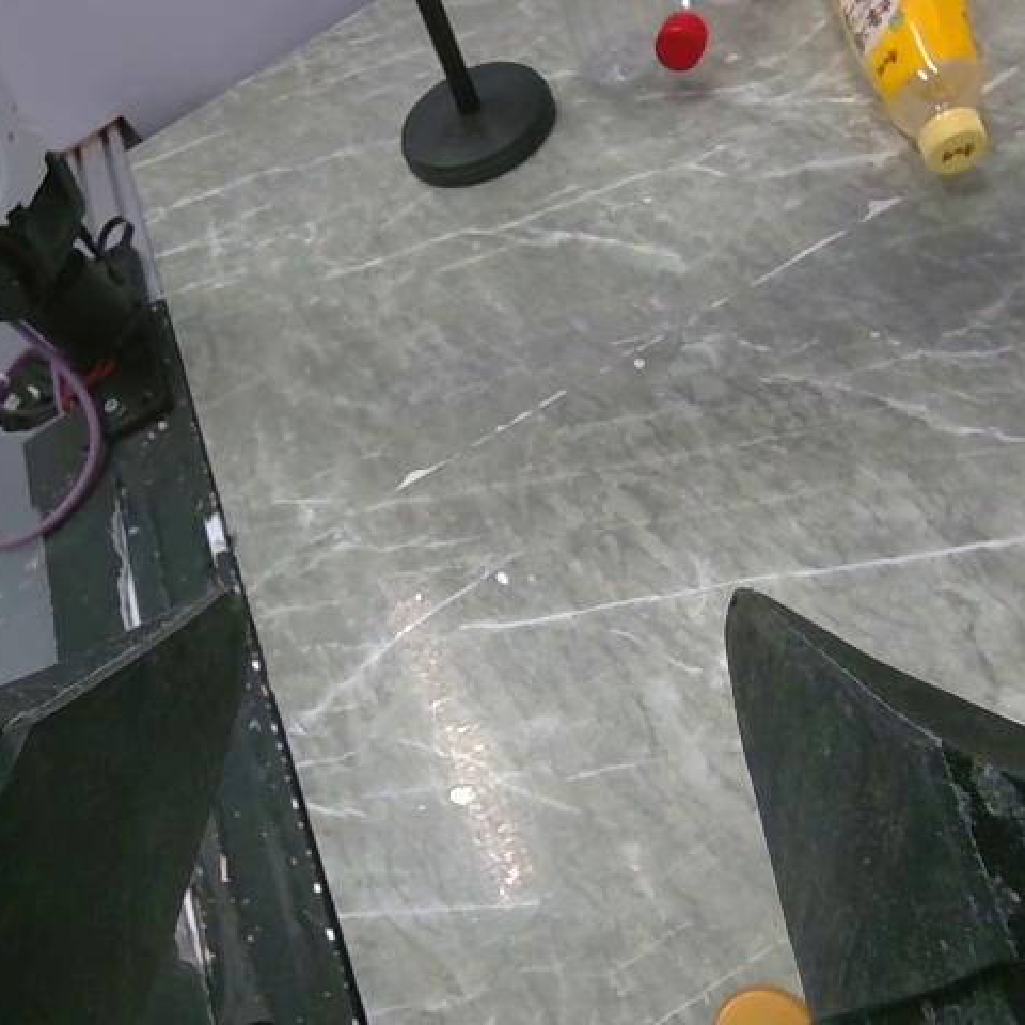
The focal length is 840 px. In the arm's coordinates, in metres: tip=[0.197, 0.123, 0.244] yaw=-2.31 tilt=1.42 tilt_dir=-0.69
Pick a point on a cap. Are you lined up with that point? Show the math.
Cap: at (951, 144)
Spot straight below the gripper: (673, 837)
Gap right in the image: about 0.179 m
Gap up in the image: about 0.325 m
Image right, in the arm's axes = (cos(yaw), sin(yaw)) = (cos(-2.31), sin(-2.31)) = (-0.674, -0.739)
Image up, in the arm's axes = (-sin(yaw), cos(yaw)) = (0.739, -0.674)
Move = gap right * image right + gap up * image up = 0.179 * (-0.674, -0.739) + 0.325 * (0.739, -0.674) = (0.120, -0.351) m
Goal = tip + move = (0.197, 0.123) + (0.120, -0.351) = (0.317, -0.228) m
Distance to move = sqrt(0.120^2 + (-0.351)^2) = 0.371 m
Lined up (within 0.02 m)? 0.371 >= 0.02, so no
